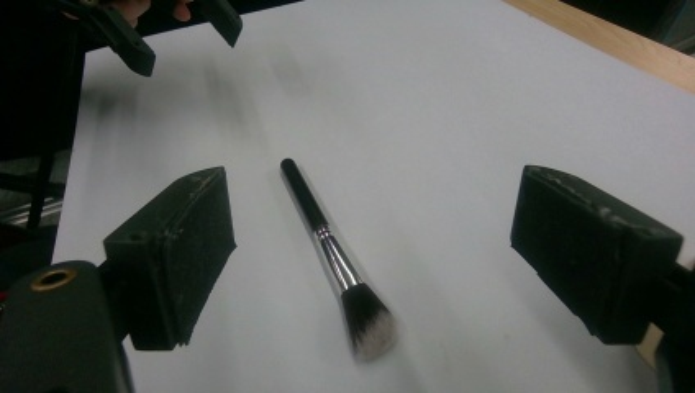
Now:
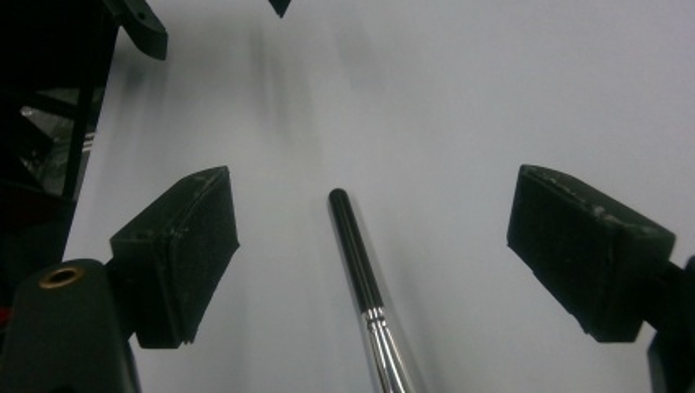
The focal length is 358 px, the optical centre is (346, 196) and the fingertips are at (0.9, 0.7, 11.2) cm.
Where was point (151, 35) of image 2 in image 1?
[143, 57]
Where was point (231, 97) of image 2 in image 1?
[195, 112]
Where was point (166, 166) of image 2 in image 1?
[145, 166]
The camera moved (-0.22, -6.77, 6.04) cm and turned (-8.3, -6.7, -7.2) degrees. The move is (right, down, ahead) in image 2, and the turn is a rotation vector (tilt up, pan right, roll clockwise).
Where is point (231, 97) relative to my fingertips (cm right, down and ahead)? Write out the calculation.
In image 1: (195, 112)
Lens distortion: small
Corrected for the turn = (195, 112) rotated by (8.3, 6.7, 7.2) degrees = (251, 43)
Disparity in y = 43 − 97 = -54 px
Pixels from centre = 43 − 196 = -153 px
Depth = (focal length × move down − pixels from centre × move ahead) / disparity = (358 × (-6.77) − (-153) × 6.04) / (-54) = (-2423.66 − (-924.12)) / (-54) = -1499.54 / (-54) = 27.8 cm
Right of the camera = (x − centre x) × depth / focal length = (231 − 346) × 27.8 / 358 = -8.9 cm
Down from the camera = (y − centre y) × depth / focal length = (97 − 196) × 27.8 / 358 = -7.7 cm
Offset = (right, down, depth) − fingertips = (-8.9, -7.7, 27.8) − (0.9, 0.7, 11.2) = (-9.8, -8.4, 16.6) cm
Is that point where the fingertips would close? no
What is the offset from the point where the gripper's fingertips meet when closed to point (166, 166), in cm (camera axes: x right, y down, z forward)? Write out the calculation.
In image 1: (145, 166)
Lens distortion: small
Corrected for the turn = (145, 166) rotated by (8.3, 6.7, 7.2) degrees = (201, 94)
Disparity in y = 94 − 166 = -72 px
Pixels from centre = 94 − 196 = -102 px
Depth = (focal length × move down − pixels from centre × move ahead) / disparity = (358 × (-6.77) − (-102) × 6.04) / (-72) = (-2423.66 − (-616.08)) / (-72) = -1807.58 / (-72) = 25.1 cm
Right of the camera = (x − centre x) × depth / focal length = (166 − 346) × 25.1 / 358 = -12.6 cm
Down from the camera = (y − centre y) × depth / focal length = (166 − 196) × 25.1 / 358 = -2.1 cm
Offset = (right, down, depth) − fingertips = (-12.6, -2.1, 25.1) − (0.9, 0.7, 11.2) = (-13.5, -2.8, 13.9) cm
Is that point where the fingertips would close? no
